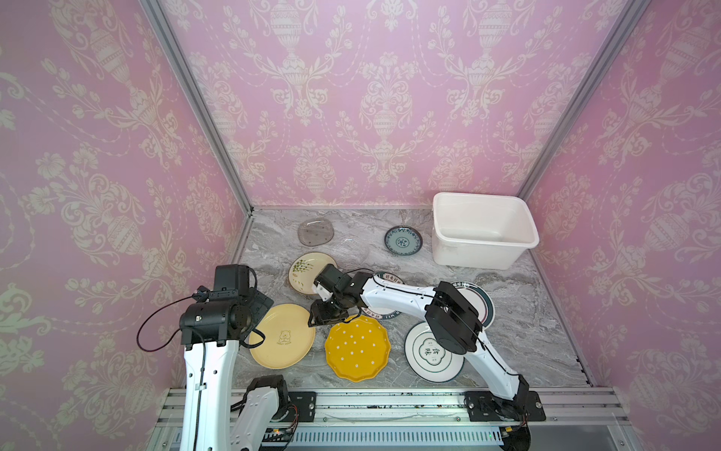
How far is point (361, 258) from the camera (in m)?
1.067
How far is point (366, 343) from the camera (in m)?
0.855
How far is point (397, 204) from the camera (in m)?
1.266
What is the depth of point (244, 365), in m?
0.831
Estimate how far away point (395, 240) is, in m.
1.123
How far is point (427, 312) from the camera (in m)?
0.543
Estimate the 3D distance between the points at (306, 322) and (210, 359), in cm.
50.4
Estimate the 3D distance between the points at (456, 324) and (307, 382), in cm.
49.6
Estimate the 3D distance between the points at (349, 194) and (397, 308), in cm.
70.8
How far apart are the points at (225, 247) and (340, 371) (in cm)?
66.8
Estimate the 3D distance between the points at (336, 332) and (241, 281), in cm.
43.2
